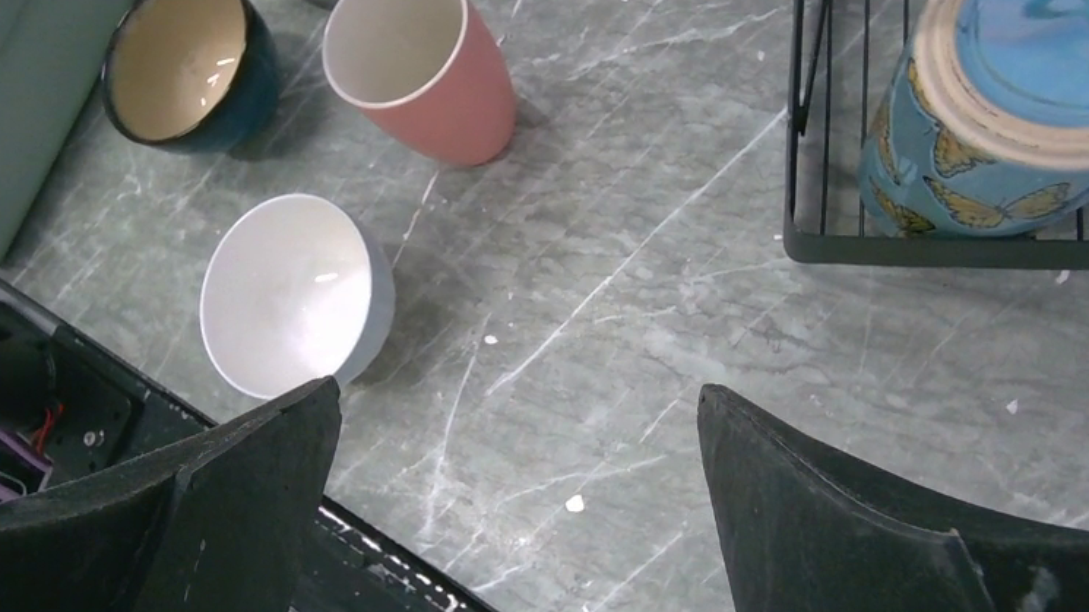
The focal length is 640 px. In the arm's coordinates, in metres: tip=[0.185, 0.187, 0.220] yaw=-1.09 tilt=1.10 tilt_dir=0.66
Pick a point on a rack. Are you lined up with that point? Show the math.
Rack: at (857, 2)
Spot straight below the gripper: (659, 421)
Gap right in the image ≈ 0.119 m
Gap up in the image ≈ 0.226 m
Image right, in the arm's axes = (cos(yaw), sin(yaw)) = (cos(-1.09), sin(-1.09)) = (0.462, -0.887)
Image up, in the arm's axes = (-sin(yaw), cos(yaw)) = (0.887, 0.462)
Move = gap right * image right + gap up * image up = 0.119 * (0.462, -0.887) + 0.226 * (0.887, 0.462) = (0.255, -0.001) m
New position = tip + move = (0.185, 0.187) + (0.255, -0.001) = (0.440, 0.186) m
Distance to move = sqrt(0.255^2 + (-0.001)^2) = 0.255 m
Lined up (within 0.02 m)? 0.255 >= 0.02, so no
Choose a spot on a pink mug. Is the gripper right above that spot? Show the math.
Pink mug: at (412, 62)
Spot straight below the gripper: (659, 421)
Gap right in the image ≈ -0.125 m
Gap up in the image ≈ 0.206 m
Image right, in the arm's axes = (cos(yaw), sin(yaw)) = (cos(-1.09), sin(-1.09)) = (0.462, -0.887)
Image up, in the arm's axes = (-sin(yaw), cos(yaw)) = (0.887, 0.462)
Move = gap right * image right + gap up * image up = -0.125 * (0.462, -0.887) + 0.206 * (0.887, 0.462) = (0.125, 0.206) m
New position = tip + move = (0.185, 0.187) + (0.125, 0.206) = (0.310, 0.393) m
Distance to move = sqrt(0.125^2 + 0.206^2) = 0.241 m
Lined up (within 0.02 m)? 0.241 >= 0.02, so no
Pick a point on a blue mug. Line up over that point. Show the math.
Blue mug: at (189, 67)
Spot straight below the gripper: (659, 421)
Gap right in the image ≈ -0.319 m
Gap up in the image ≈ 0.254 m
Image right, in the arm's axes = (cos(yaw), sin(yaw)) = (cos(-1.09), sin(-1.09)) = (0.462, -0.887)
Image up, in the arm's axes = (-sin(yaw), cos(yaw)) = (0.887, 0.462)
Move = gap right * image right + gap up * image up = -0.319 * (0.462, -0.887) + 0.254 * (0.887, 0.462) = (0.078, 0.400) m
New position = tip + move = (0.185, 0.187) + (0.078, 0.400) = (0.263, 0.587) m
Distance to move = sqrt(0.078^2 + 0.400^2) = 0.408 m
Already lined up (within 0.02 m)? 0.408 >= 0.02, so no
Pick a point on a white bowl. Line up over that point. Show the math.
White bowl: at (297, 291)
Spot straight below the gripper: (659, 421)
Gap right in the image ≈ -0.215 m
Gap up in the image ≈ 0.082 m
Image right, in the arm's axes = (cos(yaw), sin(yaw)) = (cos(-1.09), sin(-1.09)) = (0.462, -0.887)
Image up, in the arm's axes = (-sin(yaw), cos(yaw)) = (0.887, 0.462)
Move = gap right * image right + gap up * image up = -0.215 * (0.462, -0.887) + 0.082 * (0.887, 0.462) = (-0.027, 0.229) m
New position = tip + move = (0.185, 0.187) + (-0.027, 0.229) = (0.158, 0.416) m
Distance to move = sqrt((-0.027)^2 + 0.229^2) = 0.231 m
Already lined up (within 0.02 m)? 0.231 >= 0.02, so no
